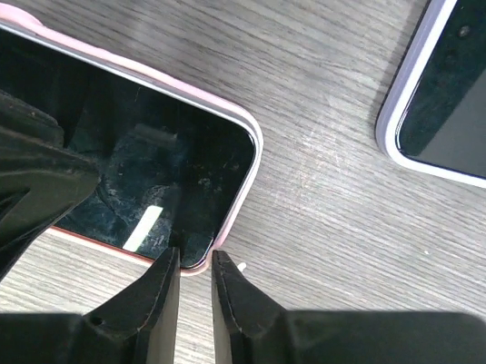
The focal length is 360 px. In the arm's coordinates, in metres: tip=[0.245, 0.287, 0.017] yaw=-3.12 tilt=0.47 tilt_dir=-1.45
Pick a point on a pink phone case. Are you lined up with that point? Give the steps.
Pink phone case: pixel (14, 13)
Spot straight below the gripper: (193, 260)
Gap right in the picture ≈ -0.057 m
Gap up in the picture ≈ 0.091 m
Picture right, in the arm's axes = (cos(yaw), sin(yaw)) = (cos(-3.12), sin(-3.12)) = (-1.000, -0.022)
Picture up, in the arm's axes = (-sin(yaw), cos(yaw)) = (0.022, -1.000)
Move = gap right * picture right + gap up * picture up = -0.057 * (-1.000, -0.022) + 0.091 * (0.022, -1.000) = (0.059, -0.090) m
Goal = tip + move = (0.245, 0.287) + (0.059, -0.090) = (0.304, 0.197) m
Length of the move = sqrt(0.059^2 + (-0.090)^2) = 0.108 m
Lined up (within 0.02 m)? 0.108 >= 0.02, so no
